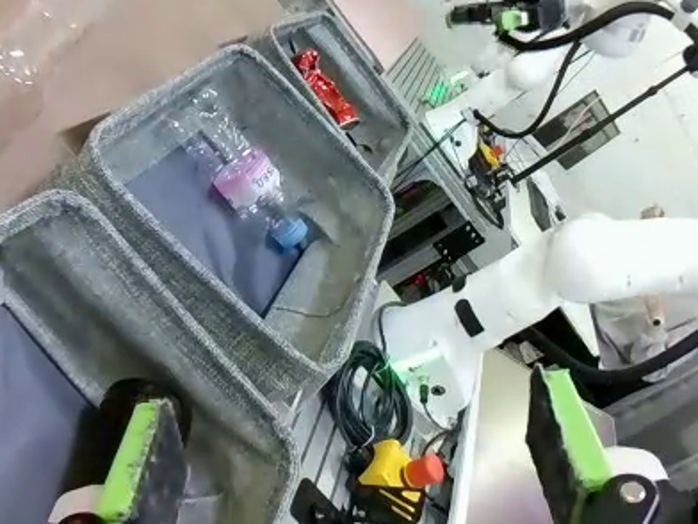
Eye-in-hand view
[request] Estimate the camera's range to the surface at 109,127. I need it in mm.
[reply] 383
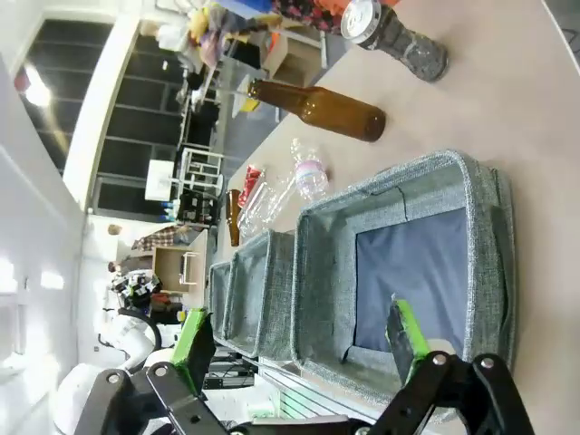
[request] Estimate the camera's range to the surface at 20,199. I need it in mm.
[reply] 2490
